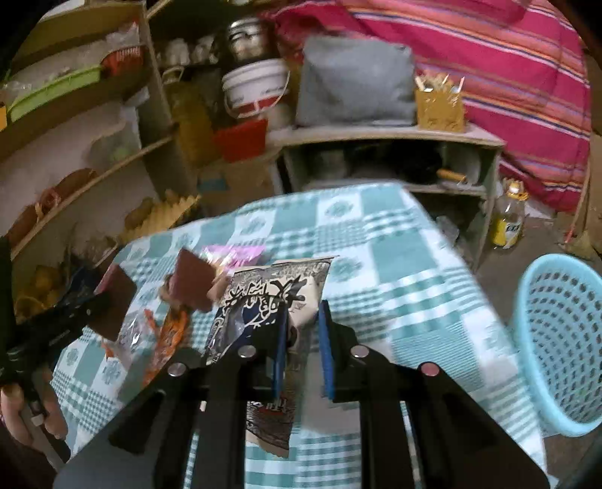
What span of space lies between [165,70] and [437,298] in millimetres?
1114

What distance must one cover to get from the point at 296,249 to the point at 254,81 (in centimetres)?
79.9

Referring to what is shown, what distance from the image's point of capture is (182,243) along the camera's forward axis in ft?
1.433

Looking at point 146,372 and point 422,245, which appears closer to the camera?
point 146,372

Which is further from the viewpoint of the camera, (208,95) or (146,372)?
(208,95)

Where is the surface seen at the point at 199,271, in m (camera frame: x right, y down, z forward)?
(-0.142, 0.034, 0.301)

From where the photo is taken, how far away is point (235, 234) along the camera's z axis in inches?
16.35

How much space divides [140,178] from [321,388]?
3.399 feet

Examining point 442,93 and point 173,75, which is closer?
point 442,93

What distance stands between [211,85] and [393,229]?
1.097 metres

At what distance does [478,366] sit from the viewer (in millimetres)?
139

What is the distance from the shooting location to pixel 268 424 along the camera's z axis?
83mm

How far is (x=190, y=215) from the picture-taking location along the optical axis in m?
0.776

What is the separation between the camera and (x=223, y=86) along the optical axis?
80.5 cm

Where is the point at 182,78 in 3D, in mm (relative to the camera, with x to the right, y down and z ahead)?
(-534, -755, 731)

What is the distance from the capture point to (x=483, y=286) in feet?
2.325

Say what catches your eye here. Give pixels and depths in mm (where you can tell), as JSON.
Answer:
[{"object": "yellow-labelled bottle", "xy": [508, 218]}, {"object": "light blue perforated basket", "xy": [560, 339]}, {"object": "black-and-white printed snack bag", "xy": [271, 301], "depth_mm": 130}]

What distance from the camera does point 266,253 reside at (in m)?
0.351
